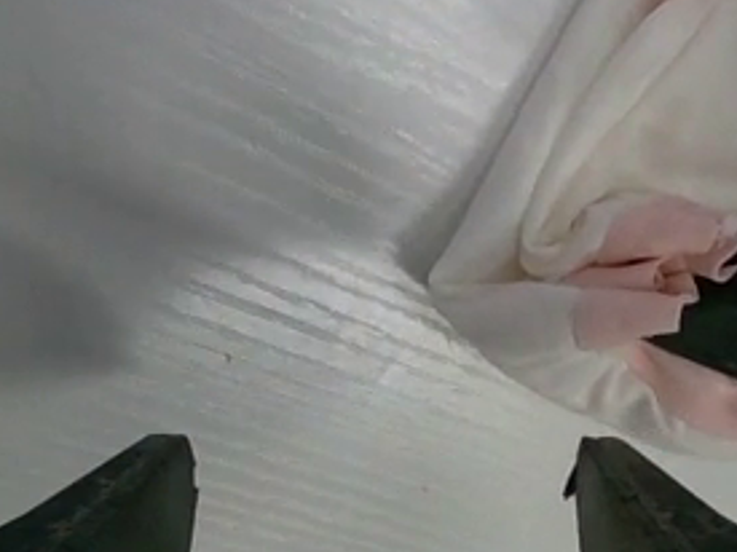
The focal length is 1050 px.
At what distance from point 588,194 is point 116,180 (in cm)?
7.8

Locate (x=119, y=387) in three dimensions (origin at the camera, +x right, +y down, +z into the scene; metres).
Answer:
(-0.039, 0.018, 0.166)

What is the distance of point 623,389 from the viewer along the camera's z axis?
0.194 metres

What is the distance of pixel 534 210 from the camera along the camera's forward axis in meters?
0.176

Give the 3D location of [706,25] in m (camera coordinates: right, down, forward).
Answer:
(0.056, -0.042, 0.174)

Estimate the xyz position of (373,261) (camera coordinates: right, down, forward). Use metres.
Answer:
(0.001, -0.002, 0.172)

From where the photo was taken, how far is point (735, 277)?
17.6 centimetres

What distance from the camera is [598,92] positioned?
17.2 cm

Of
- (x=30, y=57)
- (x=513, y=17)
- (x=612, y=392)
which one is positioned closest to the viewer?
(x=30, y=57)

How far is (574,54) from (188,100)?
6.2cm

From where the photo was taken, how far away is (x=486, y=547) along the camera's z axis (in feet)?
0.682

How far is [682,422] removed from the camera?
196 millimetres

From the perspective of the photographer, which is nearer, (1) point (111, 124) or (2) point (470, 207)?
(1) point (111, 124)

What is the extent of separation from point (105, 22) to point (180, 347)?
51 millimetres

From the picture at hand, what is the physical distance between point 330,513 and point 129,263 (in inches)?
2.45

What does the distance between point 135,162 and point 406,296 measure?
0.051 metres

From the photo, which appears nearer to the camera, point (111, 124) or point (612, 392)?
point (111, 124)

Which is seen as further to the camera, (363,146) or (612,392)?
(612,392)

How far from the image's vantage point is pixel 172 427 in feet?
0.564

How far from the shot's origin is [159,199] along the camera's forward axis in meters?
0.156

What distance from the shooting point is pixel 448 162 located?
170mm

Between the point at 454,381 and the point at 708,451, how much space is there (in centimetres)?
6.2

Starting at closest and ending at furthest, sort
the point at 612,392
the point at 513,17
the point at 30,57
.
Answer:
the point at 30,57
the point at 513,17
the point at 612,392
